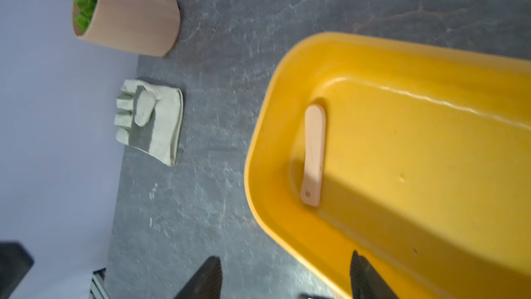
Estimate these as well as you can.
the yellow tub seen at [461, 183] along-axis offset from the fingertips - 7.9 cm
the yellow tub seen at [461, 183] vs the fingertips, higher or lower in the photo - higher
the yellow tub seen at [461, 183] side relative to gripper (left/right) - right
